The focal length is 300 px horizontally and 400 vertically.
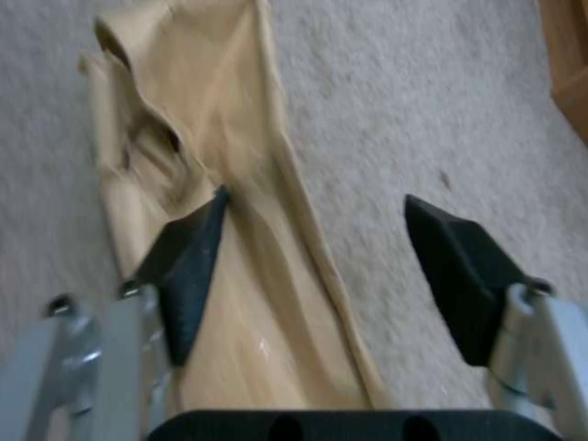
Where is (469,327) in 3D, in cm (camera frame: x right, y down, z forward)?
(5.3, 2.3, 8.8)

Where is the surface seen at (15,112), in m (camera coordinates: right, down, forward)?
(-0.119, -0.036, 0.126)

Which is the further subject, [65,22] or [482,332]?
[65,22]

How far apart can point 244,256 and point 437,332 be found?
0.15 m

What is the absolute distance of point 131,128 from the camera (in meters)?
0.14

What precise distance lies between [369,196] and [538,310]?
0.466 feet

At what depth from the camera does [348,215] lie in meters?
0.20

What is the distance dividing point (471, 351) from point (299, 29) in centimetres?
19.4

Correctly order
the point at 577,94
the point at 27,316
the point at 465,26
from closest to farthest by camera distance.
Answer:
1. the point at 27,316
2. the point at 465,26
3. the point at 577,94

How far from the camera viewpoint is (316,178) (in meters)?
0.19

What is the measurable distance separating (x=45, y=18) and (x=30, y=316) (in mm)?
105

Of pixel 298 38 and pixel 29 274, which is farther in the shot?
pixel 298 38

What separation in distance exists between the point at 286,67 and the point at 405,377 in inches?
6.79

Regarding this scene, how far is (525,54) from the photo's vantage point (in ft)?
1.35

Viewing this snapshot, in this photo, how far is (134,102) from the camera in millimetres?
140

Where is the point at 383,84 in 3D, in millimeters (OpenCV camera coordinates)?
(76, -88, 248)

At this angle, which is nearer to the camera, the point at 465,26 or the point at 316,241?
the point at 316,241

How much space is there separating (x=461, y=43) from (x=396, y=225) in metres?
0.22

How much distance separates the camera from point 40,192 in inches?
4.89

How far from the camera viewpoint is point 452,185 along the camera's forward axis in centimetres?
26.0

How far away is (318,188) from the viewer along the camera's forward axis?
0.630 ft

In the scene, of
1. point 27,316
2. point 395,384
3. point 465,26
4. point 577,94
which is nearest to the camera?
point 27,316

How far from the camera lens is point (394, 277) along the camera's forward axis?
20.5 centimetres
